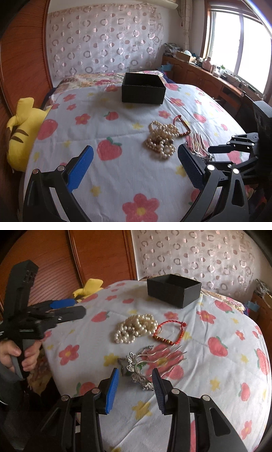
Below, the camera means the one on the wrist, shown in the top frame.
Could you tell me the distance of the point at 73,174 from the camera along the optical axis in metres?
0.063

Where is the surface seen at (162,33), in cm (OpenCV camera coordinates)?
(57.3, -176.4, 165.3)

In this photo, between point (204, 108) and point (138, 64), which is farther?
point (138, 64)

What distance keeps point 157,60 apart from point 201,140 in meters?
2.271

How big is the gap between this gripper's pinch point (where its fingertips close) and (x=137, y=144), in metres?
0.076

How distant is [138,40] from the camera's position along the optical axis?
1.675 meters

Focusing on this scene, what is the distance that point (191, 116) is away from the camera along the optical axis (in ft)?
0.942

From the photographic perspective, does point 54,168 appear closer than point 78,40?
Yes

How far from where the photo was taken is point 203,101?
0.371 meters

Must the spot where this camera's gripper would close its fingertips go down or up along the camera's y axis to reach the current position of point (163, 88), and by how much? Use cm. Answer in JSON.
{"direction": "up", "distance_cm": 11.2}

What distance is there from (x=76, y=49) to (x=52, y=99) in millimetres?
1395

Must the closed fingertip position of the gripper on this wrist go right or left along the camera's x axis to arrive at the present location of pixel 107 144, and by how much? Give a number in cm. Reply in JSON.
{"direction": "left", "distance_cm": 5.5}

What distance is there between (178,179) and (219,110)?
0.364 m

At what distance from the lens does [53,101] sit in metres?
0.613

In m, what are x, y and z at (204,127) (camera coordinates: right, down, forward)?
(0.196, 0.032, 0.251)

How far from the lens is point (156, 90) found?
286 millimetres

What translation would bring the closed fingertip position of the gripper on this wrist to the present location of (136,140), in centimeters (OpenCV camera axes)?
(0.1, 1.5, 8.0)

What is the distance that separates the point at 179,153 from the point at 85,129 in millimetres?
204

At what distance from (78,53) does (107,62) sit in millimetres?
634

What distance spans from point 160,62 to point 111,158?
7.844 feet

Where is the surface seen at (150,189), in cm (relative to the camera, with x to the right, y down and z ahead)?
(2.3, 11.5, 13.4)

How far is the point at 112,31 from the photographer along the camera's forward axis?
142.8cm

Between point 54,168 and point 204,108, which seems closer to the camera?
point 54,168

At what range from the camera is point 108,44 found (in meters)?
1.580

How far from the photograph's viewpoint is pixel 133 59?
1918mm

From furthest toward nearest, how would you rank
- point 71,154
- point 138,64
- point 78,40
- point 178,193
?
point 138,64, point 78,40, point 71,154, point 178,193

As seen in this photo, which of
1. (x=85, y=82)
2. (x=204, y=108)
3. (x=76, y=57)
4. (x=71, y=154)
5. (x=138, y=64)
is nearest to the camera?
(x=71, y=154)
